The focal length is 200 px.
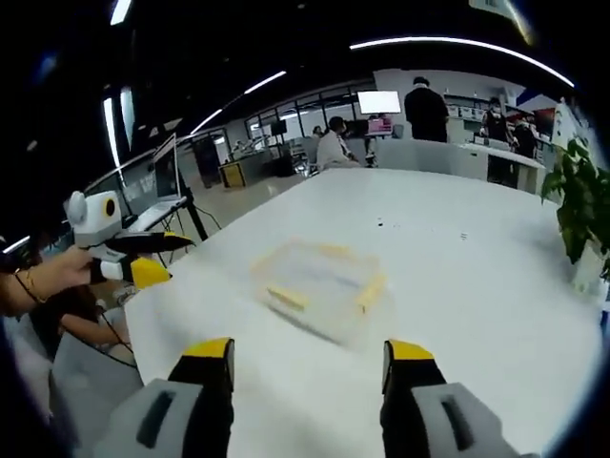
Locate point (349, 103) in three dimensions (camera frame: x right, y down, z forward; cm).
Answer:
(94.0, -304.7, 351.9)

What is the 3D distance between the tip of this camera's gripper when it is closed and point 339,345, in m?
0.136

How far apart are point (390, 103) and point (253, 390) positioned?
279.0 cm

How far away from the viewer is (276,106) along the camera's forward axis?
431.4 cm

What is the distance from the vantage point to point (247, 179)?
407.4cm

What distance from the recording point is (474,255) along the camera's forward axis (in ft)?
0.994

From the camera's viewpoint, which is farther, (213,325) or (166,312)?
(166,312)

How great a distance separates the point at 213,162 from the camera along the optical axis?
16.345ft

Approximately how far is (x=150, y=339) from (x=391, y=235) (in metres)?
0.566

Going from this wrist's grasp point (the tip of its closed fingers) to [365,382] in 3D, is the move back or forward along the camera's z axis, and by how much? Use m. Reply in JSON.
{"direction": "forward", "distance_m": 0.056}

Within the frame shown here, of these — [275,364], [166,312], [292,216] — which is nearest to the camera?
[275,364]

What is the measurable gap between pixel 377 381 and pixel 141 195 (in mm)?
5840

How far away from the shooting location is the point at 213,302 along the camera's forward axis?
13.69 inches

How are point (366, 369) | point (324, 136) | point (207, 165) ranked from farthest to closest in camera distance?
1. point (207, 165)
2. point (324, 136)
3. point (366, 369)

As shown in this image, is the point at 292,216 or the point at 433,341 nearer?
the point at 433,341

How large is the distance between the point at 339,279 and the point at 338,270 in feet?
0.075

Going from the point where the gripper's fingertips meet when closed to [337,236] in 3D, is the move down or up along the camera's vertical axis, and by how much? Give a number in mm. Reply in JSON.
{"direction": "up", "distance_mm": 73}

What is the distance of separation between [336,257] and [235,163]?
166.08 inches

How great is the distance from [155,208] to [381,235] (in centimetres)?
84.9

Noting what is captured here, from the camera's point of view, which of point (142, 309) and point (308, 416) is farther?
point (142, 309)

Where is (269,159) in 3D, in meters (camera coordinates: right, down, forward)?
(-0.862, -1.961, 4.360)

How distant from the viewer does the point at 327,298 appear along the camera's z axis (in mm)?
313

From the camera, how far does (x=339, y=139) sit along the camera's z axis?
76.43 inches

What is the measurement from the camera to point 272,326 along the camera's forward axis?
0.282 meters

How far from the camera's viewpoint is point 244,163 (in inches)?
154.59

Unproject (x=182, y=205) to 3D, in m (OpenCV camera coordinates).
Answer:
(-0.441, -0.136, 0.611)

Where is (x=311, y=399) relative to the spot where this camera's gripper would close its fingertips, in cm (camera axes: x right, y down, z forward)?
(-0.6, 12.1, 5.0)
